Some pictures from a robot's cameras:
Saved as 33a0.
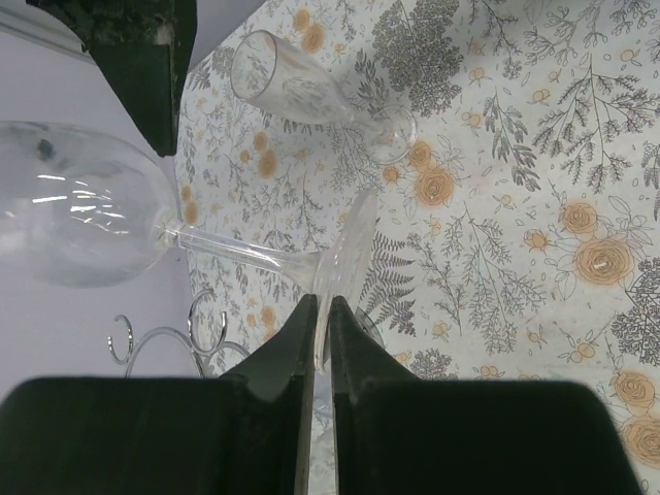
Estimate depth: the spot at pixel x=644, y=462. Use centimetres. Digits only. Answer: 31.9
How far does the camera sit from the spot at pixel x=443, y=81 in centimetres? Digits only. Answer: 42.8
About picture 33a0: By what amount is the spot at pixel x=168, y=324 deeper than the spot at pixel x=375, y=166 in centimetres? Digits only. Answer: 19.9
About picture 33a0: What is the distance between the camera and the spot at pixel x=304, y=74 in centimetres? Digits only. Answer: 31.7
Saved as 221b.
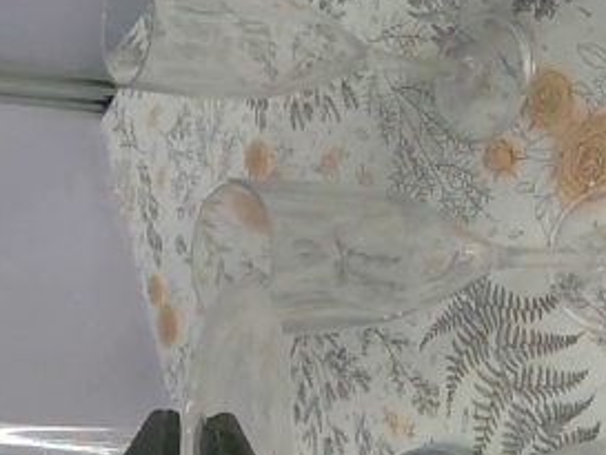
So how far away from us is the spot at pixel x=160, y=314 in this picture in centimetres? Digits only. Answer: 79.0
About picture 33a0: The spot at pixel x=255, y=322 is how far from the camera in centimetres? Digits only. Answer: 60.1
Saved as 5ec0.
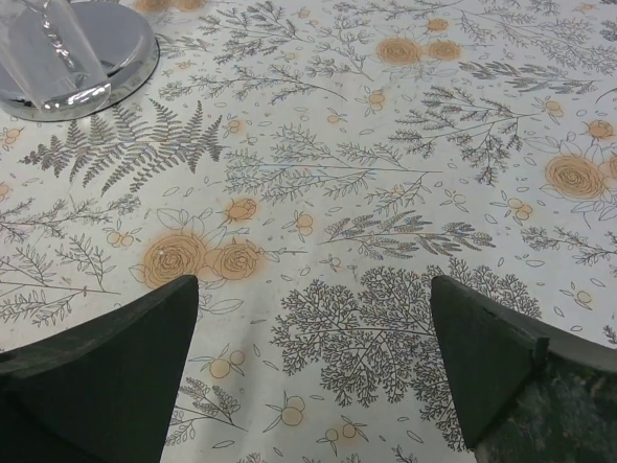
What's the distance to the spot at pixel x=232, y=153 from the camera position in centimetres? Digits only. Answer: 31.1
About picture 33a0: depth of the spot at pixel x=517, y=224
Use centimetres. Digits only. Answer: 38.1
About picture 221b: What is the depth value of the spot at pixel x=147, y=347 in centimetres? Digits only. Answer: 82.2
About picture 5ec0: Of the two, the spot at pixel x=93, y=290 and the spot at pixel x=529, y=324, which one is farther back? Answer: spot at pixel x=93, y=290
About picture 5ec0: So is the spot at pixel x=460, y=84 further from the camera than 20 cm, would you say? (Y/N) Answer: Y
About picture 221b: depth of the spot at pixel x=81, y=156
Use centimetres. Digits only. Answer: 90.7
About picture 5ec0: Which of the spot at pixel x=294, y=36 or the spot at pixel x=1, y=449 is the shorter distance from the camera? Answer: spot at pixel x=1, y=449
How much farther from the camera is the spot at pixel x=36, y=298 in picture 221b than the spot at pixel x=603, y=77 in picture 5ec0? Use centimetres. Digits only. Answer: 45.3
